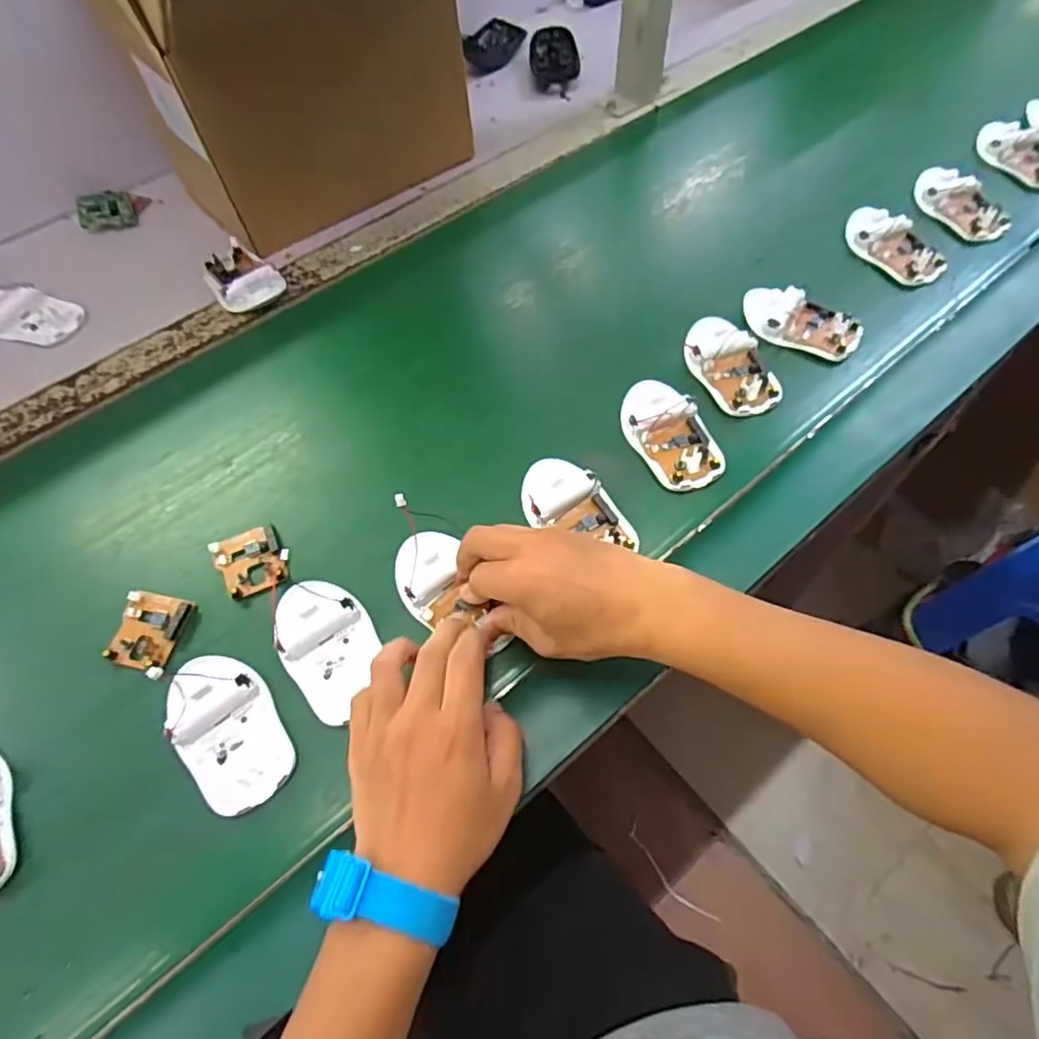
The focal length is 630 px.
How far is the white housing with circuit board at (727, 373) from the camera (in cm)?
51.4
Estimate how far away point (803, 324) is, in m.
0.533
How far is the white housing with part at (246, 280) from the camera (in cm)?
59.9
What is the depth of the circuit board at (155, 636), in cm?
42.4
